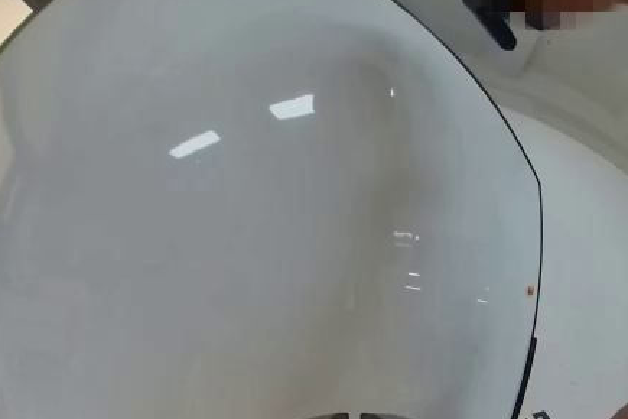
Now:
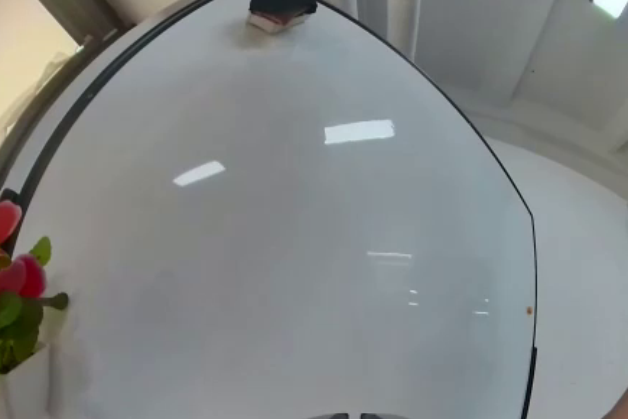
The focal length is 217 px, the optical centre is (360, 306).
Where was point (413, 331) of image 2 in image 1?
[305, 281]
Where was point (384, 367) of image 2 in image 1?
[238, 333]
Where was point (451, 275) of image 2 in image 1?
[396, 208]
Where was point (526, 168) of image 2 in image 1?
[537, 141]
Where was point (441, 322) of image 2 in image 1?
[369, 276]
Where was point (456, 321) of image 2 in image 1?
[404, 280]
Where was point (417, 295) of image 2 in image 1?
[318, 224]
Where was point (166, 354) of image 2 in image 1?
out of view
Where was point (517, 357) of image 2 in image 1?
[510, 348]
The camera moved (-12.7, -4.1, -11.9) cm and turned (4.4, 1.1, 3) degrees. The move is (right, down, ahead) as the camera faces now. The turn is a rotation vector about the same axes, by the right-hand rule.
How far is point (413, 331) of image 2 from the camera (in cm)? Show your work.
Same point in image 1: (305, 281)
Lens distortion: small
Corrected for the turn = (305, 281) rotated by (-4.4, -1.1, -3) degrees = (300, 301)
Disparity in x = 300 − 413 = -113 px
Pixels from centre = 300 − 360 = -60 px
Depth = (focal length × move right − pixels from centre × move ahead) / disparity = (217 × (-12.7) − (-60) × (-11.9)) / (-113) = (-2755.9 − 714) / (-113) = -3469.9 / (-113) = 30.7 cm
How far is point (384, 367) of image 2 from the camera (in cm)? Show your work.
Same point in image 1: (238, 333)
Lens distortion: too large to triangulate
Depth ≈ 27.0 cm
